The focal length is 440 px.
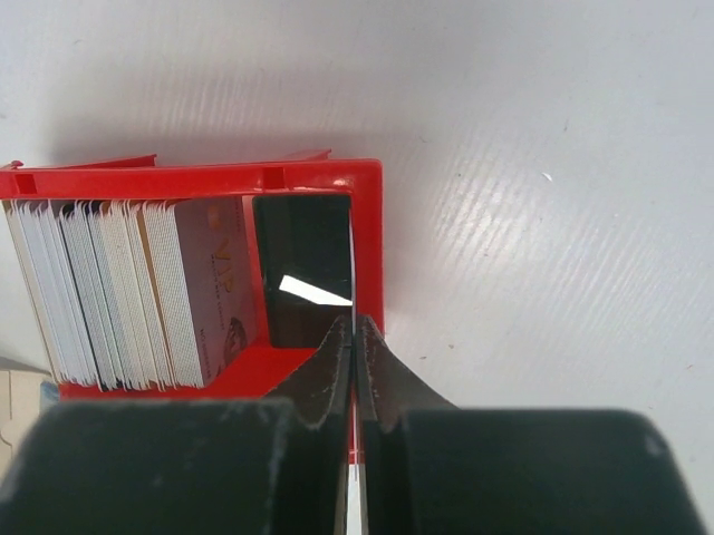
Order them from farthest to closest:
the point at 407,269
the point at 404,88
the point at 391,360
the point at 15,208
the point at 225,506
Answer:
1. the point at 407,269
2. the point at 404,88
3. the point at 15,208
4. the point at 391,360
5. the point at 225,506

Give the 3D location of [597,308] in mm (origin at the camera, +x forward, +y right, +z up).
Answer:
(233, 128, -22)

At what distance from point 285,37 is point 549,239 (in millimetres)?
161

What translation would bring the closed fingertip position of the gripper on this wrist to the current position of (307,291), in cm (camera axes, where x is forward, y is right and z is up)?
(8.1, -2.6, 0.5)

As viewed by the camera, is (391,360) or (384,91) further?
(384,91)

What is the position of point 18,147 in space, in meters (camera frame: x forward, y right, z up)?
(0.228, -0.180, 0.063)

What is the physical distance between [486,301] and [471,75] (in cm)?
11.2

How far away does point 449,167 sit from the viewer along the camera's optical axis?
0.691 ft

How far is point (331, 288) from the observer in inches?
8.91

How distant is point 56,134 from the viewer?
8.76 inches

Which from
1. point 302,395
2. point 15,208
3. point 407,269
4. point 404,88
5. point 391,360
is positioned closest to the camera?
point 302,395

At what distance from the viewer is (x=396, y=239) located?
0.730 ft

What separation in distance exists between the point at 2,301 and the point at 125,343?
14.4 cm

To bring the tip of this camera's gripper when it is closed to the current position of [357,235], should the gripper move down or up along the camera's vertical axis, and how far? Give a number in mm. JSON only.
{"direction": "up", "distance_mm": 28}

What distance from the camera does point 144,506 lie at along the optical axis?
0.094 feet

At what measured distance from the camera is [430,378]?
24.7 cm

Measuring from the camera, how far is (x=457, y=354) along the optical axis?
24.2 centimetres

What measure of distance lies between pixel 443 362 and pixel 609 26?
0.180 m

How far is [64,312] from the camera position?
18.1cm

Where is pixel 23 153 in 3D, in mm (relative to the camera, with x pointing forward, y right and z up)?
(228, -177, 60)

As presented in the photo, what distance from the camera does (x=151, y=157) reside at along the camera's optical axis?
0.218m

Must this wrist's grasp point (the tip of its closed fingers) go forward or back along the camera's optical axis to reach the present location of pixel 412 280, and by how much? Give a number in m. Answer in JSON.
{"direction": "forward", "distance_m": 0.080}

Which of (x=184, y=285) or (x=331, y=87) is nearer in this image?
(x=184, y=285)

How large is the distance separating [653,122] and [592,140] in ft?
0.090

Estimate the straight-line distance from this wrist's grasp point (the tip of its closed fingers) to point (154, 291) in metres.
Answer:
0.085

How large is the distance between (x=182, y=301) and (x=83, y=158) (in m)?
0.112

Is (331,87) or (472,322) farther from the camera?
(472,322)
